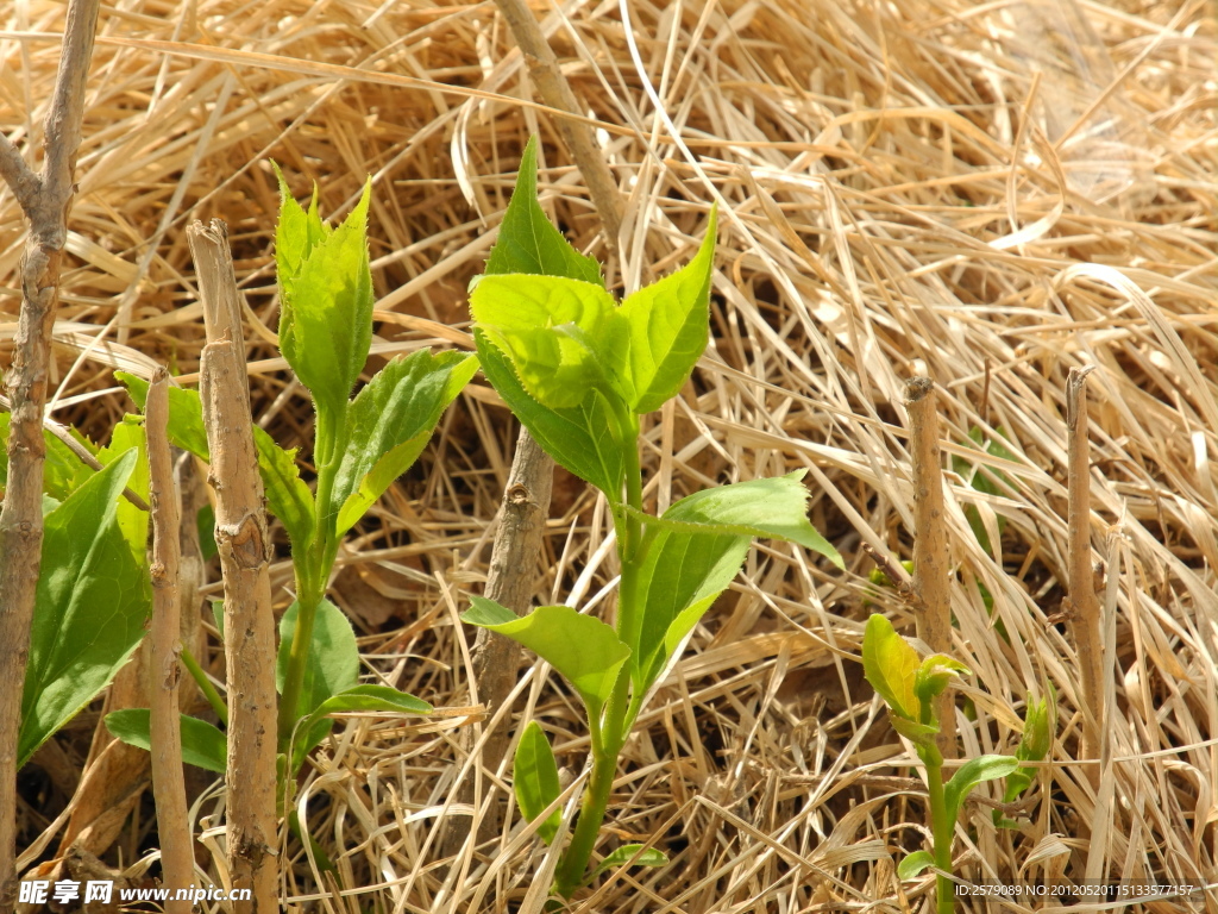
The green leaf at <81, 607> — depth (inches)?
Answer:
12.6 in
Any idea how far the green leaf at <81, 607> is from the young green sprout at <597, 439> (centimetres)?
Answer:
11.5 cm
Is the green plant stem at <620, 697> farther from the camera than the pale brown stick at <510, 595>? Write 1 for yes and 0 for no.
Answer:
0
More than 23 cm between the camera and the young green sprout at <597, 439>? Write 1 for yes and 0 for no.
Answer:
1
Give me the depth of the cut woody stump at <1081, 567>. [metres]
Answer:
0.352 m
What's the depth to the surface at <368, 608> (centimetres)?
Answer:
45.3 cm
